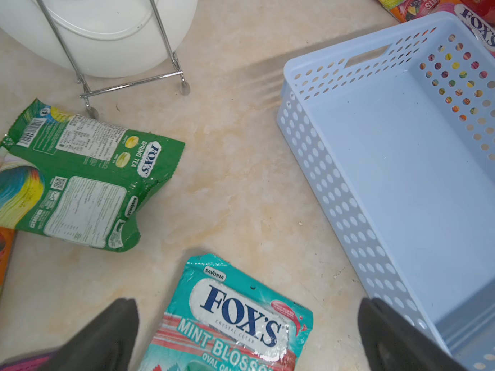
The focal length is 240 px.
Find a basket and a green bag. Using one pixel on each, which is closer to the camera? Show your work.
Basket: pixel (440, 168), depth: about 31.4 cm
Green bag: pixel (73, 172), depth: about 24.8 cm
Compare the depths: 24.8 < 31.4
Closer to the camera: green bag
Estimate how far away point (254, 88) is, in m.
0.326
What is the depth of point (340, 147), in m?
0.307
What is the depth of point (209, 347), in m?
0.214
